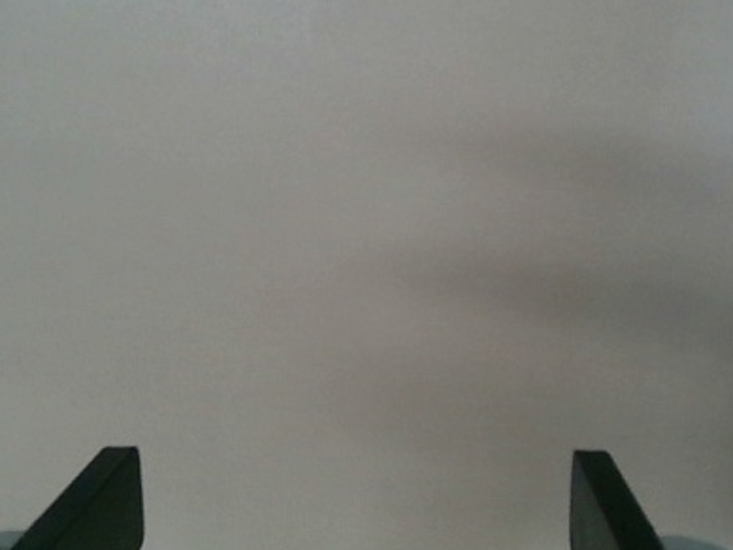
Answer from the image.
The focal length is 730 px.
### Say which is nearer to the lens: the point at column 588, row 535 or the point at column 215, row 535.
the point at column 588, row 535

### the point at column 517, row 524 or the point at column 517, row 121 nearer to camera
the point at column 517, row 121

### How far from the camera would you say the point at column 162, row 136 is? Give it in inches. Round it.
approximately 22 in

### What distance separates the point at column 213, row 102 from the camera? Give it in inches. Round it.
approximately 22 in

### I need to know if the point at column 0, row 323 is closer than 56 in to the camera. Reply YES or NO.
YES

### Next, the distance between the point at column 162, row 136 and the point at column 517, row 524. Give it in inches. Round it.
approximately 17 in

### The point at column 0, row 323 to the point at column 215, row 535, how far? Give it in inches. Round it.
approximately 10 in

